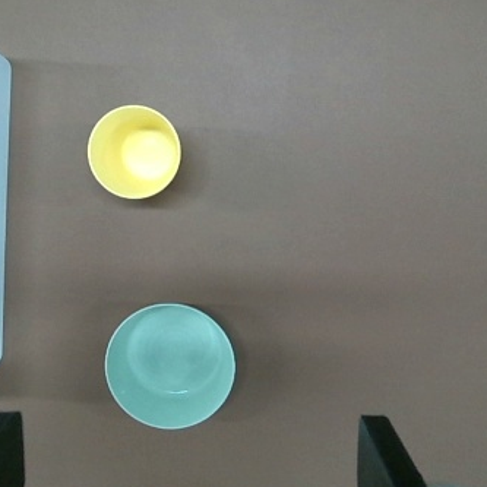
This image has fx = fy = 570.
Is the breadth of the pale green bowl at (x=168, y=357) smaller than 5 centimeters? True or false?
false
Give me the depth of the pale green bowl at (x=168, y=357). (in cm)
around 57.1 centimeters
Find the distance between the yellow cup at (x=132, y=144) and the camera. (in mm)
around 547 millimeters
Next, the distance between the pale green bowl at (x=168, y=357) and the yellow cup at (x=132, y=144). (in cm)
around 21.6 centimeters
